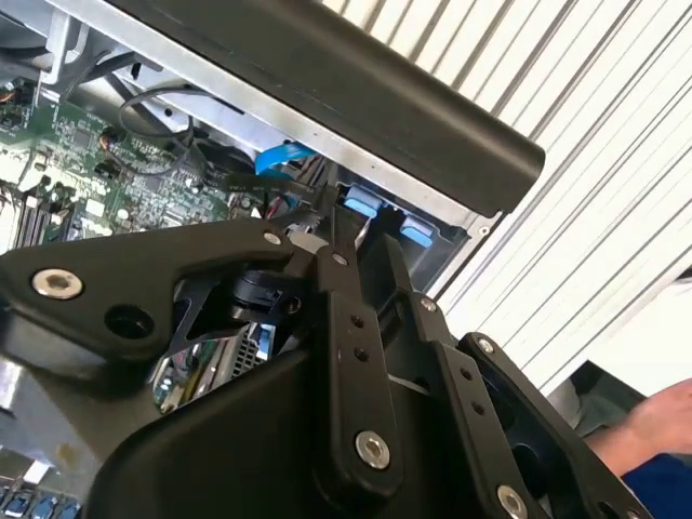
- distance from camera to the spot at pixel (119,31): 15.9cm
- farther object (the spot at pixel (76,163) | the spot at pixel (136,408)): the spot at pixel (76,163)
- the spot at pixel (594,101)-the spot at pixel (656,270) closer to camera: the spot at pixel (594,101)
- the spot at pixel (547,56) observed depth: 31.0cm
